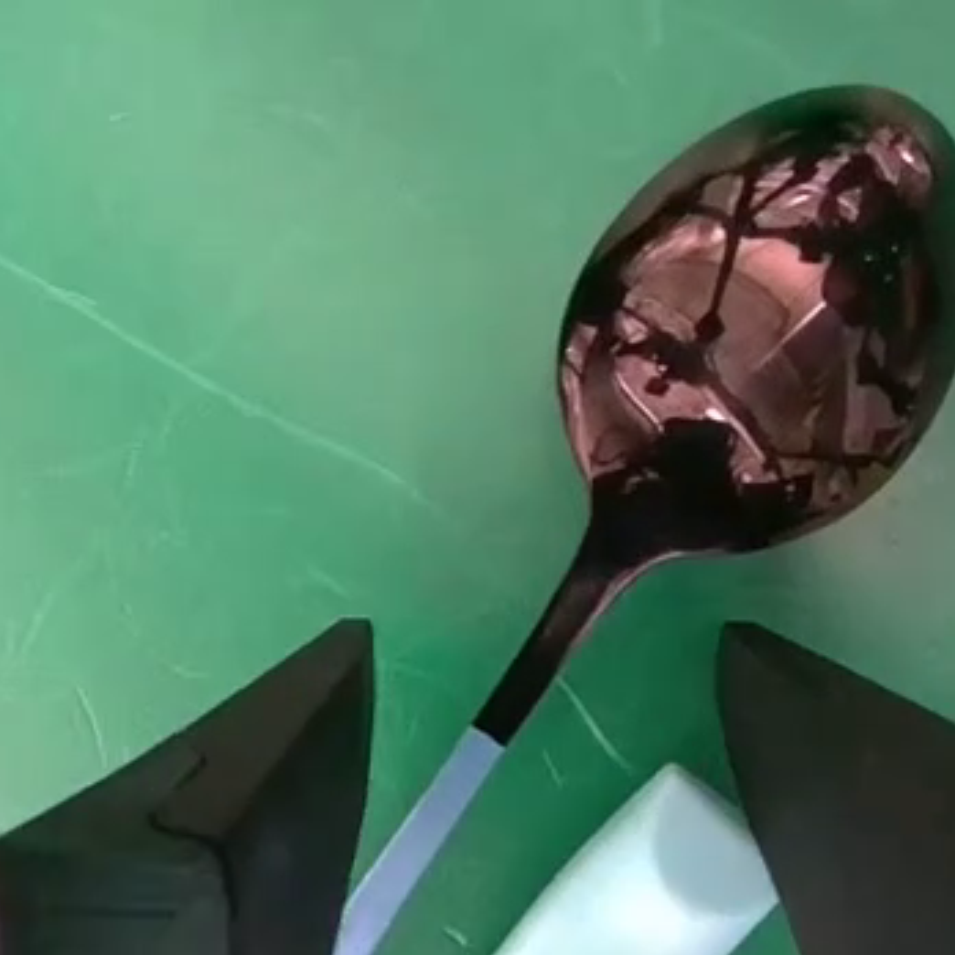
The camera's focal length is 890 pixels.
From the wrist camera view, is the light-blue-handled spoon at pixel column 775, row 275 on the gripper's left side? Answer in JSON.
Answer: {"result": false}
